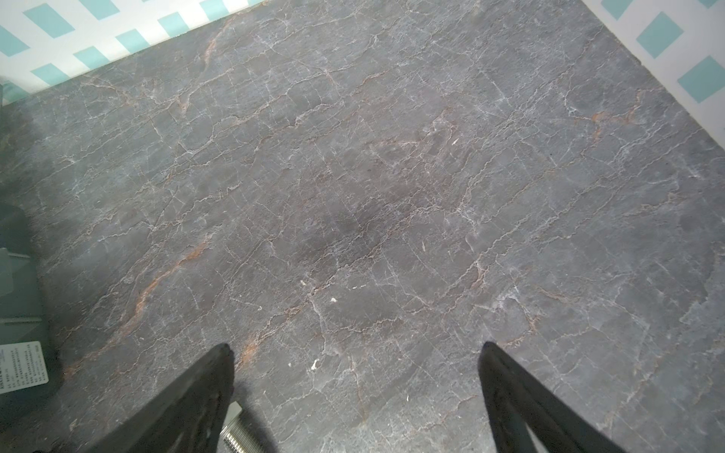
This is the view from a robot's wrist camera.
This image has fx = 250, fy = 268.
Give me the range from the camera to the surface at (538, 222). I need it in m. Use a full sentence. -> The distance from the camera to the surface at (538, 222) is 0.211m.
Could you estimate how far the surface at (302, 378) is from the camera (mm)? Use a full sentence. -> From the viewpoint of this photo, the surface at (302, 378) is 196mm away.
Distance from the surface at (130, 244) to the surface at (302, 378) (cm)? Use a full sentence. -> The straight-line distance between the surface at (302, 378) and the surface at (130, 244) is 20.7cm.
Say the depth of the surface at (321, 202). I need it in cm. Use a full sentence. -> The camera sees the surface at (321, 202) at a depth of 23.8cm.
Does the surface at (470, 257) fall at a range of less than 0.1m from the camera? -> no
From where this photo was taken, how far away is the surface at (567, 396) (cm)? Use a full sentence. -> The surface at (567, 396) is at a depth of 17.5cm.
